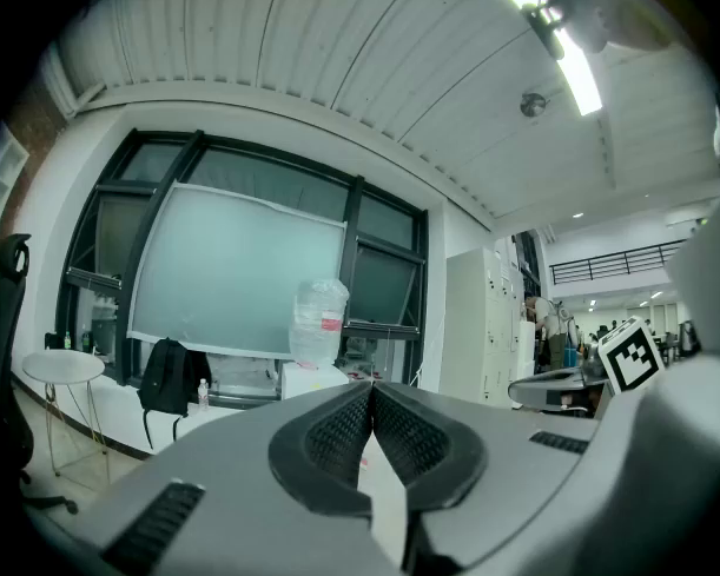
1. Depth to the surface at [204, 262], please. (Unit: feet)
3.6
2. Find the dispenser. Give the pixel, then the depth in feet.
[308, 377], 2.4 ft
